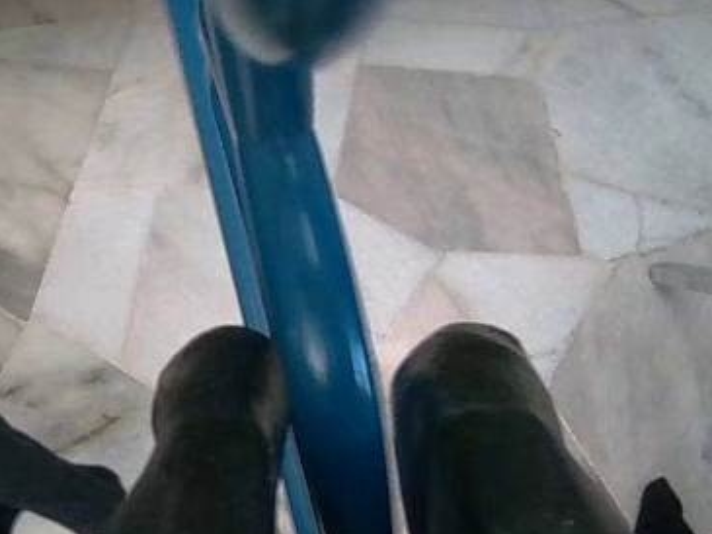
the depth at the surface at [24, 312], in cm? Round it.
80 centimeters
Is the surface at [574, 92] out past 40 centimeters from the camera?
Yes
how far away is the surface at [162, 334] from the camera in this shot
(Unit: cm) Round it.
80 centimeters
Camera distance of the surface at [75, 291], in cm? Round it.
82 centimeters
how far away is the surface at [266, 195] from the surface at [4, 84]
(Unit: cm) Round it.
94 centimeters
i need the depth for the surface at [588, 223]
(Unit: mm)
881 millimeters
